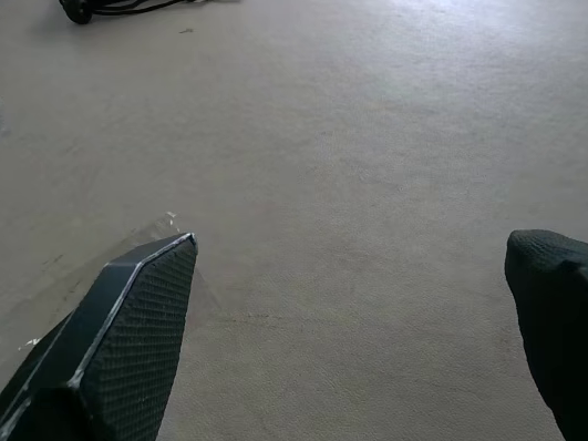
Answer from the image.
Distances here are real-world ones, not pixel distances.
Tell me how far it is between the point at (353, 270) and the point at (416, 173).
About 4.8 cm
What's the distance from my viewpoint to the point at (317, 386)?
About 10.9 cm
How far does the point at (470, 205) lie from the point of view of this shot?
About 14.3 cm
